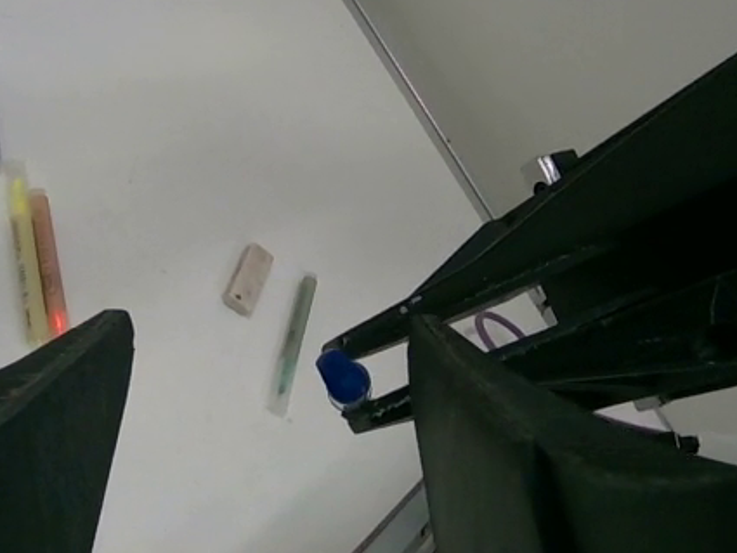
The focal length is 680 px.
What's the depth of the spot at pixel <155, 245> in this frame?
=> about 43.7 centimeters
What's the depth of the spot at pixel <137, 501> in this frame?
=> about 36.0 centimeters
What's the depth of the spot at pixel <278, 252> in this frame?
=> about 51.3 centimeters
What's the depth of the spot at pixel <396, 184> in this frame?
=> about 66.4 centimeters
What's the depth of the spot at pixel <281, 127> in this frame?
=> about 58.0 centimeters
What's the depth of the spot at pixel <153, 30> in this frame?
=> about 52.0 centimeters
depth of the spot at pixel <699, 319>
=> about 14.5 centimeters
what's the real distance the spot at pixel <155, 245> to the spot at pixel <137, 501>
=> about 16.3 centimeters
